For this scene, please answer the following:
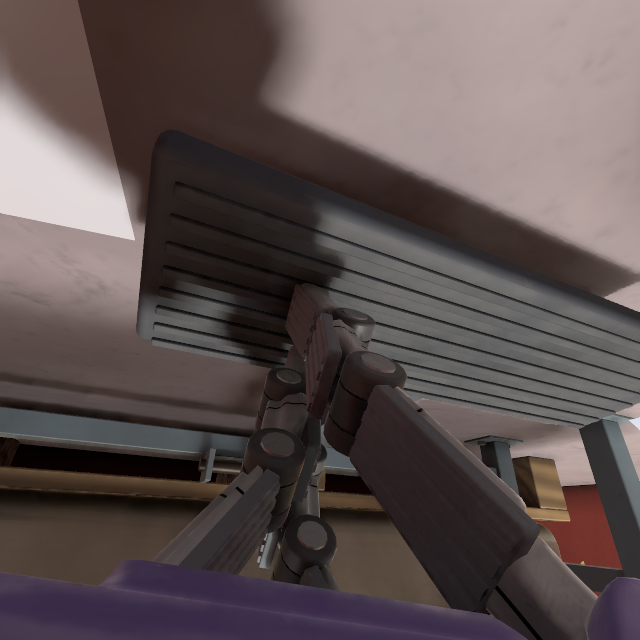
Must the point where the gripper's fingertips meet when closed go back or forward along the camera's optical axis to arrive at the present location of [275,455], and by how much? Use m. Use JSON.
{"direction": "back", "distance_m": 0.060}

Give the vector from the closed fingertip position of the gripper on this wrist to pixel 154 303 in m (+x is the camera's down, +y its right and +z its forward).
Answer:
(-0.032, -0.062, 0.004)

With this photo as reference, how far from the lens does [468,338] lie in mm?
178

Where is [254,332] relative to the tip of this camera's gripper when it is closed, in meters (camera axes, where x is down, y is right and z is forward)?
(-0.020, -0.023, 0.019)

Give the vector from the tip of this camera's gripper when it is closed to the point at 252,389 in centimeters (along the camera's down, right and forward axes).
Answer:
(7.3, -8.8, 36.1)

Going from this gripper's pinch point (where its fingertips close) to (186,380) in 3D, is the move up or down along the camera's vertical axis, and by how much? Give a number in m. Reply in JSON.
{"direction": "down", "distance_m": 0.057}

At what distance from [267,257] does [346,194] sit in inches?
3.49

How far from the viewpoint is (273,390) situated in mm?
118

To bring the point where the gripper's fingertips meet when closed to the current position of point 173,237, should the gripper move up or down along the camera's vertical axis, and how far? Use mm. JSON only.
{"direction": "up", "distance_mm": 54}

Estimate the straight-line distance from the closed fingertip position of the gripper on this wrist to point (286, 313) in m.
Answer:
0.032

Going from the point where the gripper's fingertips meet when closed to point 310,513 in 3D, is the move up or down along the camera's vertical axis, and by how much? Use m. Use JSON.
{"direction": "down", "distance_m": 0.035}

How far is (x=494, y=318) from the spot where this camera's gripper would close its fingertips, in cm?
9.3

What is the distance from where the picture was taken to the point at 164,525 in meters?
0.519

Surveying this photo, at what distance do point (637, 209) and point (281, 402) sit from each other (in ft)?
0.745

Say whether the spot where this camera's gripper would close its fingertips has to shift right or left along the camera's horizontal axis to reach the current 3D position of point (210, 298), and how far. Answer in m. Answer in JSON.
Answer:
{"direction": "left", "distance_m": 0.038}

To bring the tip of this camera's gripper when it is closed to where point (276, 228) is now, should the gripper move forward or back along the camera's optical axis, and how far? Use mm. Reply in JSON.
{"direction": "back", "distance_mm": 24}

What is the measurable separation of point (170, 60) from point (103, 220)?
118 millimetres

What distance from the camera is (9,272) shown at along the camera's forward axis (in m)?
0.278

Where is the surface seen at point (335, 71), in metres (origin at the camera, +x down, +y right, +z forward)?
(-0.101, 0.006, 0.145)

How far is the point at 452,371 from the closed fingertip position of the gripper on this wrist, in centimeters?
10.0
